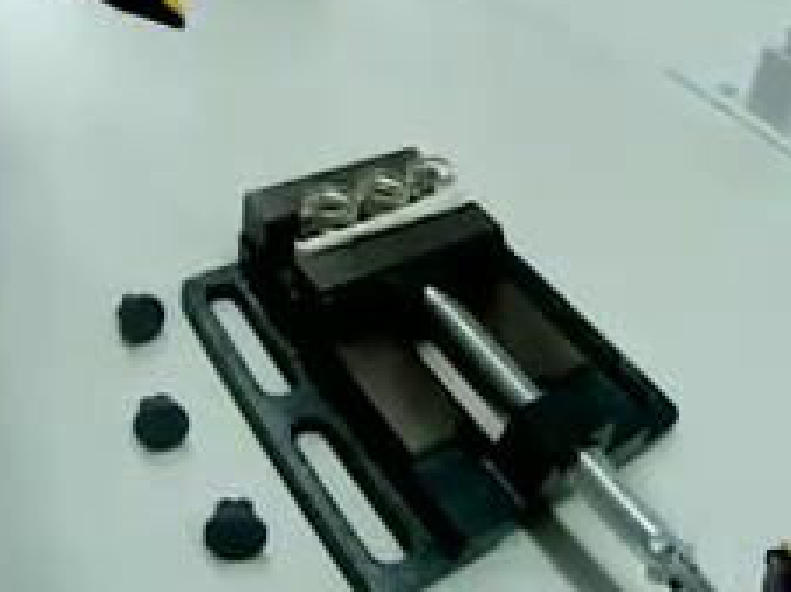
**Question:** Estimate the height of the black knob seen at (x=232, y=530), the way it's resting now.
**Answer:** 1.5 cm.

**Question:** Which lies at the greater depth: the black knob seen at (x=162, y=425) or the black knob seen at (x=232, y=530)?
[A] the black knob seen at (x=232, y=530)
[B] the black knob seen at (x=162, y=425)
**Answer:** B

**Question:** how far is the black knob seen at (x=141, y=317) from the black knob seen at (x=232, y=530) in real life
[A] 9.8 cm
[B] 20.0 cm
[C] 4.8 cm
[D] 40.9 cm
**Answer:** A

